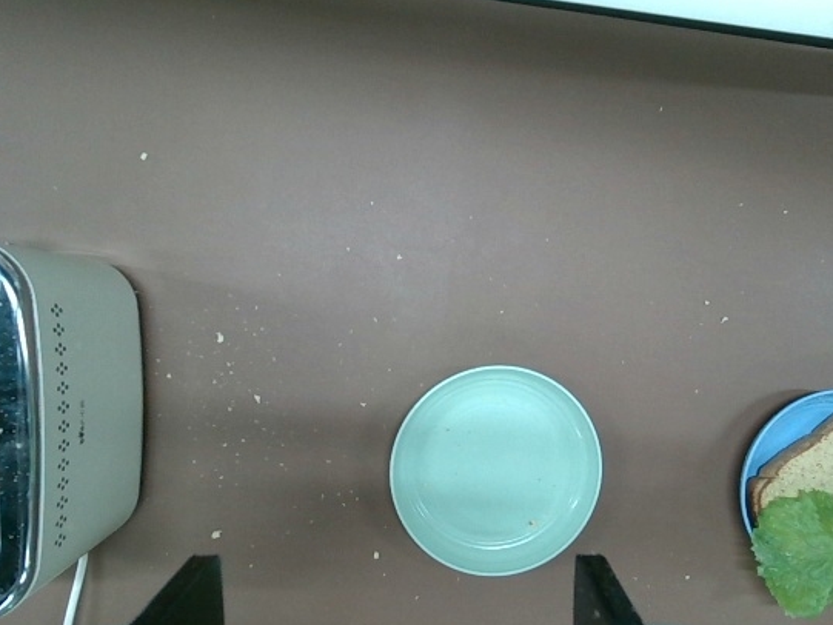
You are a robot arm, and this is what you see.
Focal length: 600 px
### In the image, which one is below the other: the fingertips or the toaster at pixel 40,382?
the fingertips

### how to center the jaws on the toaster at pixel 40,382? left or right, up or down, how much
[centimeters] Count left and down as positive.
[24.2, -1.8]

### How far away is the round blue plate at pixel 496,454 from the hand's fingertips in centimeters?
41.2

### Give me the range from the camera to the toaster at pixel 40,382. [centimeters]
37.5

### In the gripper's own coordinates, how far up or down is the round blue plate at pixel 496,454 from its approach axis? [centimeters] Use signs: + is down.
8.0

